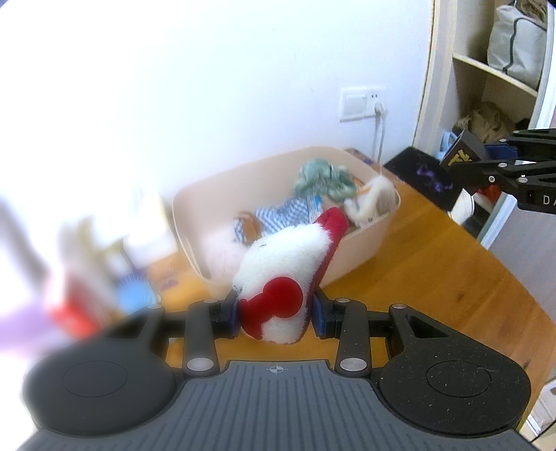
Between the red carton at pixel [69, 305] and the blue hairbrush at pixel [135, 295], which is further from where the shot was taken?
the blue hairbrush
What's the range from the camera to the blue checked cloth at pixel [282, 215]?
41.8 centimeters
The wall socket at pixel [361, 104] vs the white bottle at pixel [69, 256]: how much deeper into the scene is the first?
36.5 centimeters
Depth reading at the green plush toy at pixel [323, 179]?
34.9 centimeters
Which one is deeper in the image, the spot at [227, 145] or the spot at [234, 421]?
the spot at [227, 145]
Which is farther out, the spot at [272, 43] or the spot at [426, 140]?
the spot at [426, 140]
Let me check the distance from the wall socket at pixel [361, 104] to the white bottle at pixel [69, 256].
74.3 centimeters
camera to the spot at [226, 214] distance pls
45.0 centimeters
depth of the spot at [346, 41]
47.1 centimeters
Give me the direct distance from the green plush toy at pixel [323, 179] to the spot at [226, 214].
18.9 centimeters
